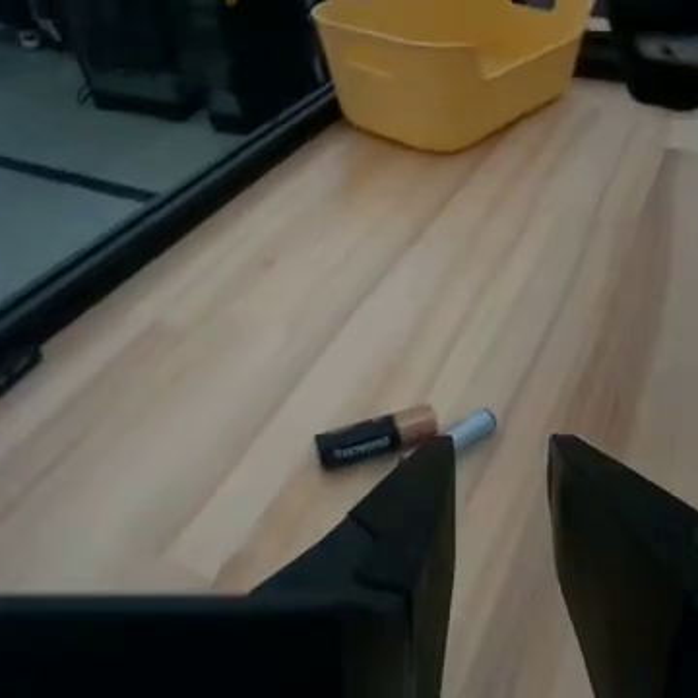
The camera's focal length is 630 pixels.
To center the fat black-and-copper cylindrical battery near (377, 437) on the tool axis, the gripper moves 1.4 inches left and 2.3 inches down.
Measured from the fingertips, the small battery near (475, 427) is 5.7 inches away.
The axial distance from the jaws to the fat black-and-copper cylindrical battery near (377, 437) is 4.9 inches.
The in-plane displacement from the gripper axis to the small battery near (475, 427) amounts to 0.2 inches right and 2.3 inches down.
